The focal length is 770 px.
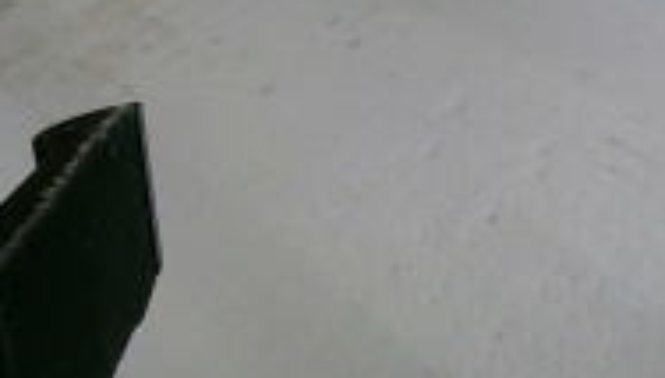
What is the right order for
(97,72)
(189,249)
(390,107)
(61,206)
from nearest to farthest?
(61,206), (189,249), (390,107), (97,72)

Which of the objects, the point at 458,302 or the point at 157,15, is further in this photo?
the point at 157,15

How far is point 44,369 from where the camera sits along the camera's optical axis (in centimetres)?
8.1

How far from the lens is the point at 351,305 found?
17.4 cm

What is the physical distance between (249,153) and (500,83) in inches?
2.97

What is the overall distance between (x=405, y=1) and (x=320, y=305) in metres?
0.12

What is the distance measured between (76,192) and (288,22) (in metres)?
0.17

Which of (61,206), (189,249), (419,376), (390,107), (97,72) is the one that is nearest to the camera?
(61,206)

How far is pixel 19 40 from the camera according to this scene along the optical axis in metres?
0.26

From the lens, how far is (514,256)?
0.588ft

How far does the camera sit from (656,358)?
157mm

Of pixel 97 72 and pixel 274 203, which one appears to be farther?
pixel 97 72

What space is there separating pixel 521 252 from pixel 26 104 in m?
0.15

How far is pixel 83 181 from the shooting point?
0.301ft

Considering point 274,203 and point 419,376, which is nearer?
point 419,376

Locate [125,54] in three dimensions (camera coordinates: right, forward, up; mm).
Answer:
(-65, 246, 42)

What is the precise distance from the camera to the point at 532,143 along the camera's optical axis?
20.4cm

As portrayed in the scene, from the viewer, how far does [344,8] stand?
0.834ft

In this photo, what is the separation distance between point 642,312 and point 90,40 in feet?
0.61

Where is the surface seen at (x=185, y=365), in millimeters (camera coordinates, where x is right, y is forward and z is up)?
(-31, 167, -38)

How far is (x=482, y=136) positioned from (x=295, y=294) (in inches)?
2.74

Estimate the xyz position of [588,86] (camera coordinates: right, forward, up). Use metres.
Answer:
(0.074, 0.218, 0.030)

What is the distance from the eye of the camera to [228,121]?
221 mm
